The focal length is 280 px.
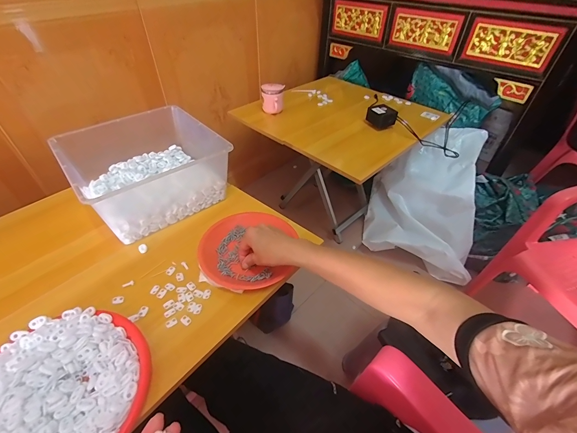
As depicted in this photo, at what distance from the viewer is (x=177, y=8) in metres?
0.854

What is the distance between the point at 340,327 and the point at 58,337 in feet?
2.451

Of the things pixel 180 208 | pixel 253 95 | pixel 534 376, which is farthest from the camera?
pixel 253 95

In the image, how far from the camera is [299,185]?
129.3 centimetres

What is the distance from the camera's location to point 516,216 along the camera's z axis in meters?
0.955

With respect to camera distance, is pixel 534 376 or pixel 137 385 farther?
pixel 137 385

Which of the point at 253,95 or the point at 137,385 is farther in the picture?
the point at 253,95

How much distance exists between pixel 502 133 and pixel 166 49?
1.631 meters

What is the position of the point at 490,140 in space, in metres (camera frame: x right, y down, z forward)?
(1.109, -0.414, 1.588)

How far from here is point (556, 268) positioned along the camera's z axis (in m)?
0.765

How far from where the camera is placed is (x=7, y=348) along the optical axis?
0.386m

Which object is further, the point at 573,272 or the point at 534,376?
the point at 573,272

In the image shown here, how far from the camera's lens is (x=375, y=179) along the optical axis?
52.04 inches

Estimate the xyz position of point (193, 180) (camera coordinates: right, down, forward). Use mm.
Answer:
(-223, -84, 664)

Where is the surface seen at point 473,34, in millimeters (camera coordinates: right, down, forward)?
(601, -591, 942)

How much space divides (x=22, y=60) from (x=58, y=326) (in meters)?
0.657

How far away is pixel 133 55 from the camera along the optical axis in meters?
0.832

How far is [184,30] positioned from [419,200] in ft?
3.341

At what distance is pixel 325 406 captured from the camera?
1.436 ft

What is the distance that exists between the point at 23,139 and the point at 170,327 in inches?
27.03

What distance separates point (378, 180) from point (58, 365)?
1.224 meters

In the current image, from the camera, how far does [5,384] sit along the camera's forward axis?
0.350 metres

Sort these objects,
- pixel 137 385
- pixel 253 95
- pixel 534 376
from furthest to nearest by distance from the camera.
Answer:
pixel 253 95 → pixel 137 385 → pixel 534 376
